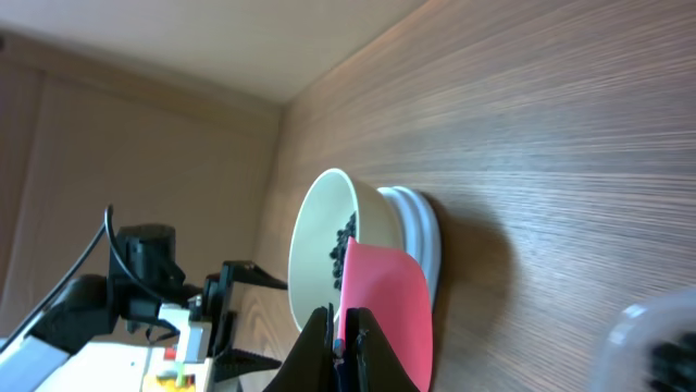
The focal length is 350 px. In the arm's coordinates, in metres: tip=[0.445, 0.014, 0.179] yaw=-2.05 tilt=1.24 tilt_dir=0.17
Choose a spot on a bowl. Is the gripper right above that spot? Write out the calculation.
Bowl: at (339, 196)
Going straight down, the gripper lands at: (669, 340)
Gap right in the picture ≈ -0.240 m
Gap up in the picture ≈ 0.161 m
Picture right, in the arm's axes = (cos(yaw), sin(yaw)) = (cos(-2.05), sin(-2.05)) = (-0.461, -0.887)
Picture up, in the arm's axes = (-sin(yaw), cos(yaw)) = (0.887, -0.461)
Move = gap right * picture right + gap up * picture up = -0.240 * (-0.461, -0.887) + 0.161 * (0.887, -0.461) = (0.253, 0.139) m
Target = tip + move = (0.445, 0.014) + (0.253, 0.139) = (0.698, 0.153) m
Length of the move = sqrt(0.253^2 + 0.139^2) = 0.289 m
Lined up (within 0.02 m)? 0.289 >= 0.02, so no
